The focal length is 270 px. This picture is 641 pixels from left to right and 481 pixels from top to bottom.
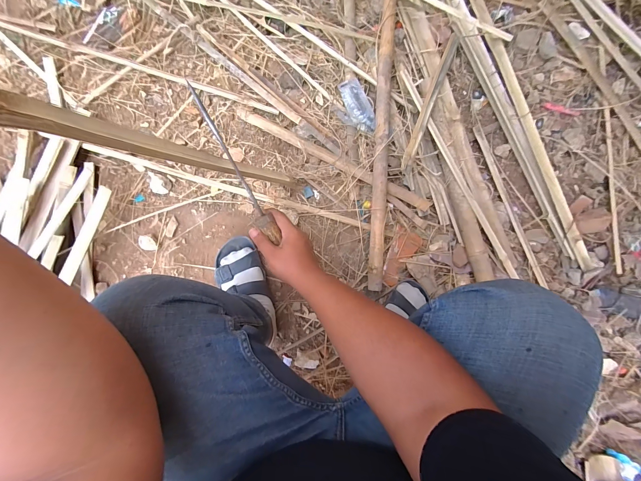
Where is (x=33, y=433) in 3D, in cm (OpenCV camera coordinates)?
(-16.5, 11.1, 15.5)

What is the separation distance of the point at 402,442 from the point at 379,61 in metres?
0.73

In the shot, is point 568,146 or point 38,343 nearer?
point 38,343

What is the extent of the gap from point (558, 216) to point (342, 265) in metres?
0.58

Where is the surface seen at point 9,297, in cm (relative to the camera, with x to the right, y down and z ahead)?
(-17.5, 3.2, 15.2)

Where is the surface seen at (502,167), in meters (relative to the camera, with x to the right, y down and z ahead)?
(0.489, -0.196, 0.728)

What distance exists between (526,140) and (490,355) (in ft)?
2.17

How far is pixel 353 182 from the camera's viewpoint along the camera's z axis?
670mm

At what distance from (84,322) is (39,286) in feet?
0.11

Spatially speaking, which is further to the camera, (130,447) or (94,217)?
(94,217)

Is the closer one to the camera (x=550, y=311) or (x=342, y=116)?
(x=550, y=311)

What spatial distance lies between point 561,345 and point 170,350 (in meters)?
0.38

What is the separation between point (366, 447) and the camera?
32.5 centimetres

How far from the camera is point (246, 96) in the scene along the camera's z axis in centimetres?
66.8

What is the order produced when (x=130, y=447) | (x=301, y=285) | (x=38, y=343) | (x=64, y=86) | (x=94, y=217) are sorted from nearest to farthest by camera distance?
(x=38, y=343) → (x=130, y=447) → (x=301, y=285) → (x=94, y=217) → (x=64, y=86)

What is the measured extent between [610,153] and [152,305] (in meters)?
1.04

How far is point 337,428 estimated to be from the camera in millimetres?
348

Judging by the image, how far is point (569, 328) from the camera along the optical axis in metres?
0.27

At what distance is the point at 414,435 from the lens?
25.3 centimetres

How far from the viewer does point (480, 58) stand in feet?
2.28

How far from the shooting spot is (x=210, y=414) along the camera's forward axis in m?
0.27

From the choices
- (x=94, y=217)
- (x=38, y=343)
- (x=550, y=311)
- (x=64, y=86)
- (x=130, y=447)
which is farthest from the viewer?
(x=64, y=86)

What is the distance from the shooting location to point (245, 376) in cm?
30.7
